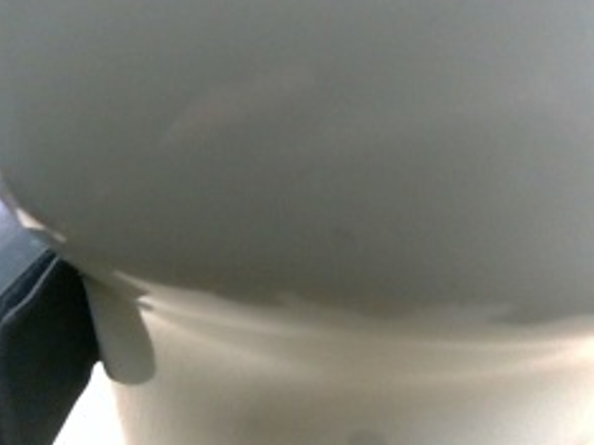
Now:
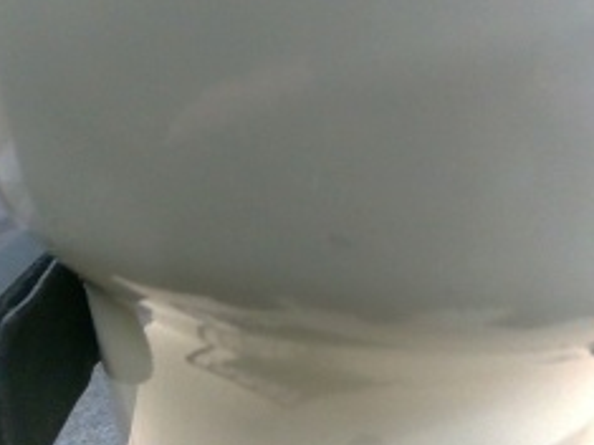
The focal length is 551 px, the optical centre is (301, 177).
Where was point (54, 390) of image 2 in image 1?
on the gripper
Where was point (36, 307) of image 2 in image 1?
on the gripper
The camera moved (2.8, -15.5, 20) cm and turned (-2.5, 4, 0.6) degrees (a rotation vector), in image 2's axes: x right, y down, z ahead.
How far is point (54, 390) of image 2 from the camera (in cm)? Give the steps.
Match in image 1: it moves with the camera, so can't triangulate
Estimated depth ≈ 7.6 cm
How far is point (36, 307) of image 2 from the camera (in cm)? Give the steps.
Match in image 1: it moves with the camera, so can't triangulate
Estimated depth ≈ 7.1 cm
